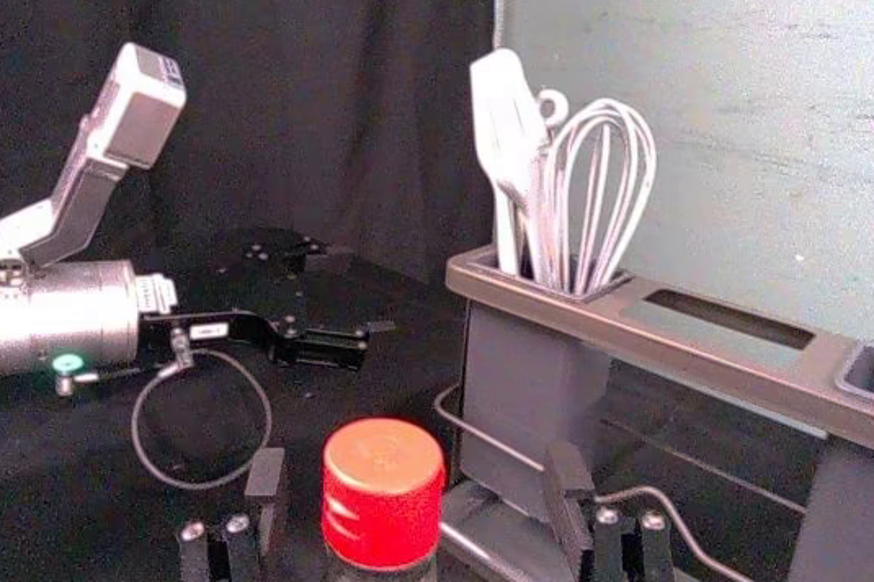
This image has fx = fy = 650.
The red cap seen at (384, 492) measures 0.028 meters across.
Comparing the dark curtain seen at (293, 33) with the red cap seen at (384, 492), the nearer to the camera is the red cap.
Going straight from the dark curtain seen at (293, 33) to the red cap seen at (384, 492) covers 0.749 meters.
